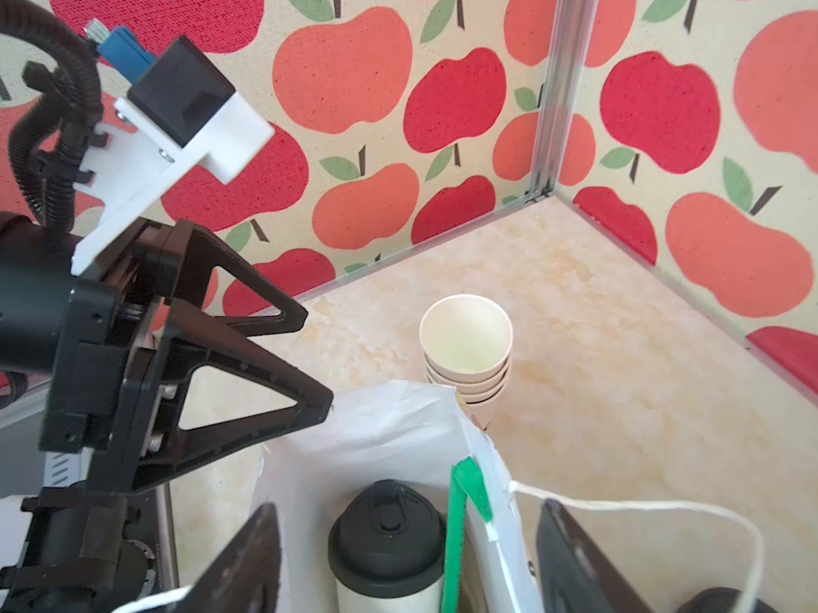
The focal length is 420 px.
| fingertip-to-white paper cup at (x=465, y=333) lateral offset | 0.06 m right |
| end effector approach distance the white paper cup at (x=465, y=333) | 0.31 m |
